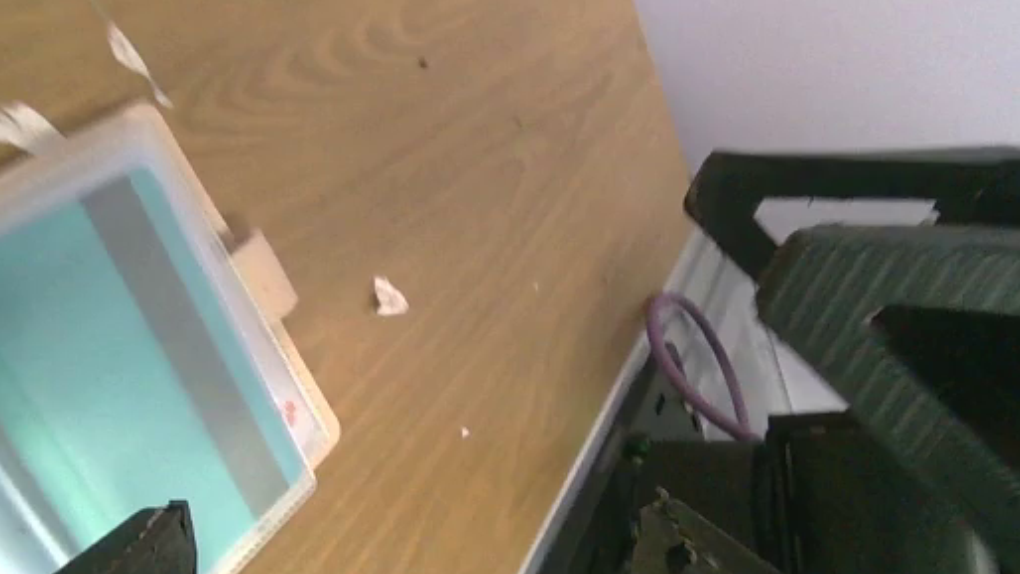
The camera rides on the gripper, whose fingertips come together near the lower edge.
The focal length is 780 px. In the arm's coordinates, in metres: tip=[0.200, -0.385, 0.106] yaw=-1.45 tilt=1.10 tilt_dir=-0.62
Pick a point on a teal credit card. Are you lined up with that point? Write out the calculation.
Teal credit card: at (88, 330)
Where the gripper would land, going straight down: (40, 533)
Offset right in the image ≈ 0.004 m
Offset up in the image ≈ 0.040 m
Image right, in the arm's axes = (cos(yaw), sin(yaw)) = (cos(-1.45), sin(-1.45)) = (0.121, -0.993)
Image up, in the arm's axes = (-sin(yaw), cos(yaw)) = (0.993, 0.121)
Move = offset right · image right + offset up · image up = 0.004 · (0.121, -0.993) + 0.040 · (0.993, 0.121) = (0.040, 0.001) m
Target = tip + move = (0.200, -0.385) + (0.040, 0.001) = (0.240, -0.384) m
Length of the move = √(0.040² + 0.001²) = 0.040 m
Lined up (within 0.02 m)? 0.040 ≥ 0.02, so no
